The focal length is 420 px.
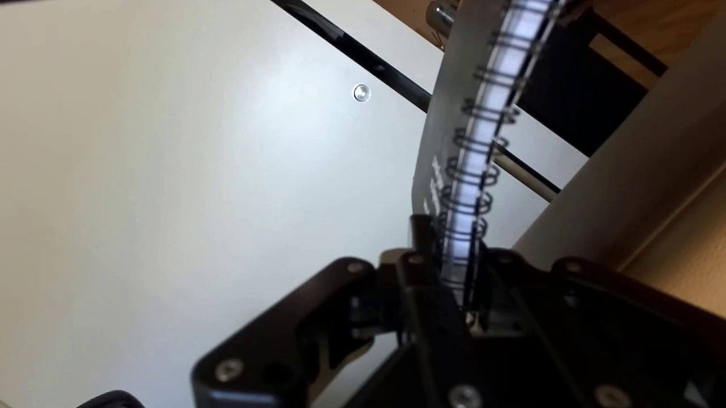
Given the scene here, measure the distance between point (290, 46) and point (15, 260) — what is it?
1341 millimetres

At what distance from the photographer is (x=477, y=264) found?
0.464 ft

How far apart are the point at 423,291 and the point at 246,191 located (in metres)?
1.416

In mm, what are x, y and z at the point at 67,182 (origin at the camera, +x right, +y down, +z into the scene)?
(-1076, -82, 1506)

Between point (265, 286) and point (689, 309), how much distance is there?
1.514m

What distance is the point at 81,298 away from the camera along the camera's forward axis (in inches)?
62.99

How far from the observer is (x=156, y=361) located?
1645 mm

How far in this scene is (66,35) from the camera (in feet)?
4.616

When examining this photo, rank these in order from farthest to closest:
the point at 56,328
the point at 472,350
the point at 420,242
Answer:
1. the point at 56,328
2. the point at 420,242
3. the point at 472,350

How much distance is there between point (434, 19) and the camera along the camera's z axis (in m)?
1.468

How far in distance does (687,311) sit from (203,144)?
4.891 feet

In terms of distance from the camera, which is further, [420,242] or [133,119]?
[133,119]

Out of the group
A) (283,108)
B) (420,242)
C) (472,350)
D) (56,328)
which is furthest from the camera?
(56,328)

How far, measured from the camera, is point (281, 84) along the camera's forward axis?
1377 mm

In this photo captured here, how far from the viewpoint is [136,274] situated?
1.555m

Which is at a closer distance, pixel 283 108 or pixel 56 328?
pixel 283 108

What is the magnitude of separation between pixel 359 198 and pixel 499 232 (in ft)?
1.606

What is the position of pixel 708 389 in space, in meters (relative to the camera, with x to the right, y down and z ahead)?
(0.075, 0.040, 0.091)

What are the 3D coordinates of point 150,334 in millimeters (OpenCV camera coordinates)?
(-831, 499, 1613)

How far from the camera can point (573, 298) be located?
115 mm

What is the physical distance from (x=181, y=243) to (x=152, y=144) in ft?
1.195

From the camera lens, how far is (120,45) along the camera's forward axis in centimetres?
139.3

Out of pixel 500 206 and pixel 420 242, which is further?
pixel 500 206
